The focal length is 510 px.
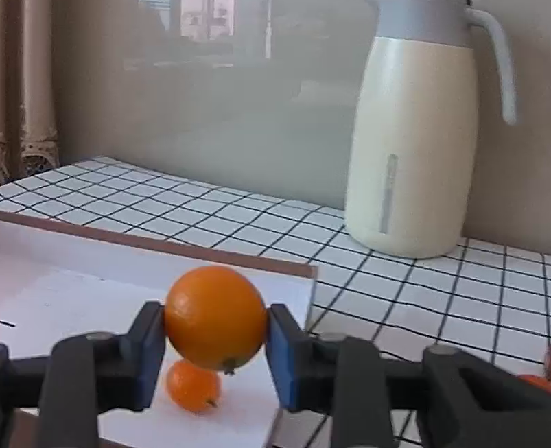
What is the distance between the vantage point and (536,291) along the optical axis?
0.459m

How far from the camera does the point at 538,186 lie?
54.0 centimetres

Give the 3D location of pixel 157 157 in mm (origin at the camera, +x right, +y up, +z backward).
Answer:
(-180, 101, -763)

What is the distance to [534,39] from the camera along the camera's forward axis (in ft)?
1.625

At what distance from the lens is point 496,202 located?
0.567 meters

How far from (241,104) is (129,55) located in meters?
0.211

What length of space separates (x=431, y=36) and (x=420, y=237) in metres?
0.198

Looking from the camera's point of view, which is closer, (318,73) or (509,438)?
(509,438)

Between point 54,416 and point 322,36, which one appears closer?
point 54,416

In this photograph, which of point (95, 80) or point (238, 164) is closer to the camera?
point (238, 164)

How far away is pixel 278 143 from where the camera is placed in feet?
2.198

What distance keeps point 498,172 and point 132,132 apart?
538 mm

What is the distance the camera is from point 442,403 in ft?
0.257

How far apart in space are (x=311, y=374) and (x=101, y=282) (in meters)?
0.353

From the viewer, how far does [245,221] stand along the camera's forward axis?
0.584 metres

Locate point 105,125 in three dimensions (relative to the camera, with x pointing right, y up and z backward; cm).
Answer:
(-27.7, 16.0, -79.3)

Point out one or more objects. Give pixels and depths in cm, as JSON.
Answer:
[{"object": "orange", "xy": [217, 316], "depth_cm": 13.4}]

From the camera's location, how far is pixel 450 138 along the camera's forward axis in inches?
18.73
